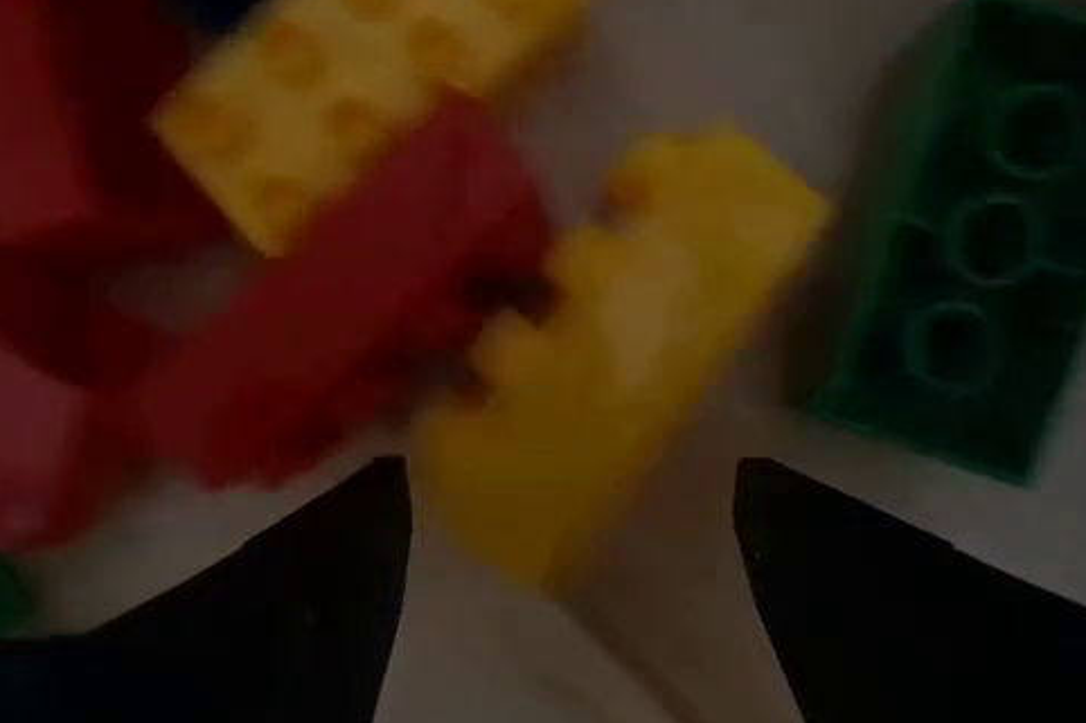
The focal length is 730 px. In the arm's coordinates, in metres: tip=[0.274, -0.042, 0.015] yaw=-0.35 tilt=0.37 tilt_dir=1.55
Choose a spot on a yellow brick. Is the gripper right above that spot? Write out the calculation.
Yellow brick: pixel (611, 338)
Going straight down, the gripper lands at: (590, 491)
Gap right in the image ~ 0.003 m
Gap up in the image ~ 0.023 m
Image right, in the arm's axes = (cos(yaw), sin(yaw)) = (cos(-0.35), sin(-0.35)) = (0.939, -0.343)
Image up, in the arm's axes = (-sin(yaw), cos(yaw)) = (0.343, 0.939)
Move = gap right * image right + gap up * image up = 0.003 * (0.939, -0.343) + 0.023 * (0.343, 0.939) = (0.011, 0.021) m
New position = tip + move = (0.274, -0.042) + (0.011, 0.021) = (0.285, -0.021) m
Length of the move = sqrt(0.011**2 + 0.021**2) = 0.024 m
Lined up (within 0.02 m)? 0.024 >= 0.02, so no
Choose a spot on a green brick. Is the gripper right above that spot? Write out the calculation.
Green brick: pixel (981, 237)
Going straight down, the gripper lands at: (590, 491)
Gap right in the image ~ 0.059 m
Gap up in the image ~ 0.037 m
Image right, in the arm's axes = (cos(yaw), sin(yaw)) = (cos(-0.35), sin(-0.35)) = (0.939, -0.343)
Image up, in the arm's axes = (-sin(yaw), cos(yaw)) = (0.343, 0.939)
Move = gap right * image right + gap up * image up = 0.059 * (0.939, -0.343) + 0.037 * (0.343, 0.939) = (0.068, 0.015) m
New position = tip + move = (0.274, -0.042) + (0.068, 0.015) = (0.342, -0.027) m
Length of the move = sqrt(0.068**2 + 0.015**2) = 0.070 m
Lined up (within 0.02 m)? 0.070 >= 0.02, so no
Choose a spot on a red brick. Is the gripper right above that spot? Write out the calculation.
Red brick: pixel (339, 338)
Going straight down, the gripper lands at: (590, 491)
Gap right in the image ~ -0.034 m
Gap up in the image ~ 0.023 m
Image right, in the arm's axes = (cos(yaw), sin(yaw)) = (cos(-0.35), sin(-0.35)) = (0.939, -0.343)
Image up, in the arm's axes = (-sin(yaw), cos(yaw)) = (0.343, 0.939)
Move = gap right * image right + gap up * image up = -0.034 * (0.939, -0.343) + 0.023 * (0.343, 0.939) = (-0.024, 0.033) m
New position = tip + move = (0.274, -0.042) + (-0.024, 0.033) = (0.250, -0.009) m
Length of the move = sqrt((-0.024)**2 + 0.033**2) = 0.041 m
Lined up (within 0.02 m)? 0.041 >= 0.02, so no
